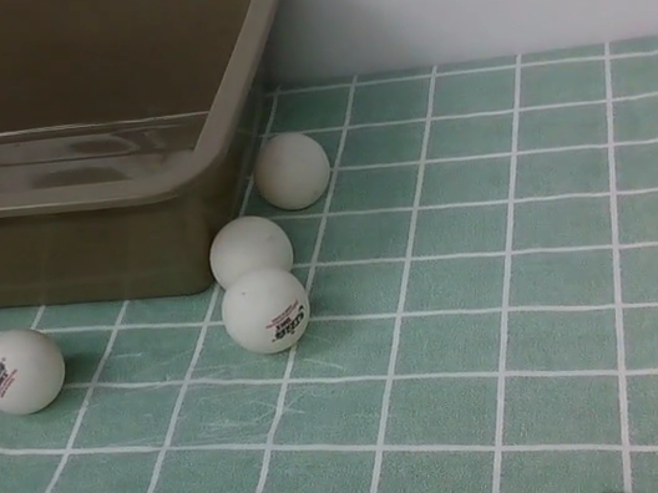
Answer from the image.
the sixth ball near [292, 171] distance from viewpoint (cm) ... 58.8
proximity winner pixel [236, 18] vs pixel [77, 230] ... pixel [77, 230]
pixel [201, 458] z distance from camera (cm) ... 48.8
